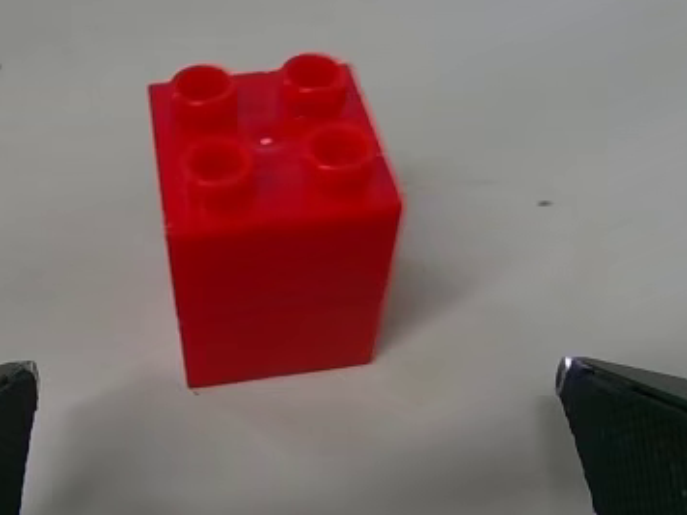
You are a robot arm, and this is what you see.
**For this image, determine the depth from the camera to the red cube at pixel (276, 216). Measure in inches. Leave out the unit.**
3.8

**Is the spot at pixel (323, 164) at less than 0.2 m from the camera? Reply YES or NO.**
YES.

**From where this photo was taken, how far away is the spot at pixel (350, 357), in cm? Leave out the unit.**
12.1

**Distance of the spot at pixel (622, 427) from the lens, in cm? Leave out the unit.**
8.9

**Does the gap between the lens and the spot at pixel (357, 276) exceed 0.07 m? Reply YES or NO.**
YES.

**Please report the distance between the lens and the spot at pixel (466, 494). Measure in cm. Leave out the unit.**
10.9

